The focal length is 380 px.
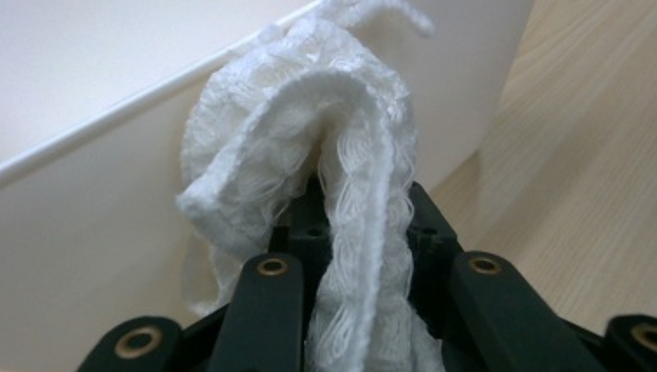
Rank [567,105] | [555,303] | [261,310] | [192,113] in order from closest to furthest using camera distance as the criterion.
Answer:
[261,310], [192,113], [555,303], [567,105]

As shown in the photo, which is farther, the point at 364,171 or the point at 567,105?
the point at 567,105

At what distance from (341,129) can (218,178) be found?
1.10 inches

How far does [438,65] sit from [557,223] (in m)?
0.117

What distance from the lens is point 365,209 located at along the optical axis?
0.075 m

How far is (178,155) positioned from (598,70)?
0.974 feet

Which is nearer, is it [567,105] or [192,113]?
[192,113]

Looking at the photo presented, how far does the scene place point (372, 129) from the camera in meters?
0.077

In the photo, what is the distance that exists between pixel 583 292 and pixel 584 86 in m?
0.152

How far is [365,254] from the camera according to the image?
7.1cm

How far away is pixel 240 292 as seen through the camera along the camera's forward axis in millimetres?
65

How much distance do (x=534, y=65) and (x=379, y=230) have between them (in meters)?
0.267

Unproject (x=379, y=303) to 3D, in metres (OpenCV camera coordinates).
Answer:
(0.009, 0.022, 0.070)

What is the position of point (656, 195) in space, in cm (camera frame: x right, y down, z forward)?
(17.6, 0.5, 20.3)

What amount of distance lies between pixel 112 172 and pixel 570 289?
0.199m

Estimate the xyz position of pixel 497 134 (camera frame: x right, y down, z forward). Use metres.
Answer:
(0.109, -0.033, 0.243)

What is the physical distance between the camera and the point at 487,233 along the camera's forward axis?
0.671 feet

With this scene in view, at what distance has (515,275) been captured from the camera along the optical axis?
70mm

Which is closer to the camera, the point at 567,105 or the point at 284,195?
the point at 284,195

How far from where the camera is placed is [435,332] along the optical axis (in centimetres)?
8.0

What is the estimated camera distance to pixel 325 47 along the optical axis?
3.23 inches

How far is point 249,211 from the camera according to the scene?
3.38 inches

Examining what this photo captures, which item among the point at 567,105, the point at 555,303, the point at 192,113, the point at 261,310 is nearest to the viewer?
the point at 261,310
